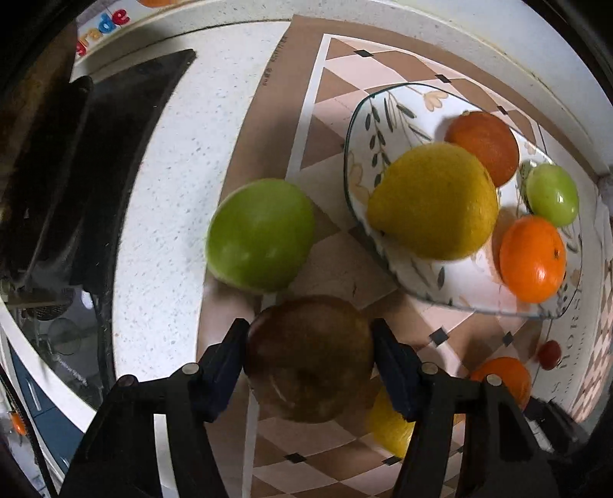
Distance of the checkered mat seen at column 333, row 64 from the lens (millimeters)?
Approx. 150 mm.
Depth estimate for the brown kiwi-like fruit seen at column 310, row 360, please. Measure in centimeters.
Approx. 8.4 cm.
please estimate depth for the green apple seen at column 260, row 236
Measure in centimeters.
Approx. 9.5 cm.
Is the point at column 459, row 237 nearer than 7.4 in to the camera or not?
Yes.
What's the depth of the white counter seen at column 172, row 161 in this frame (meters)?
Approx. 0.148 m.
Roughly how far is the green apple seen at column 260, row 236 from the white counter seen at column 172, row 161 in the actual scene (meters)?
Approx. 0.120 m.
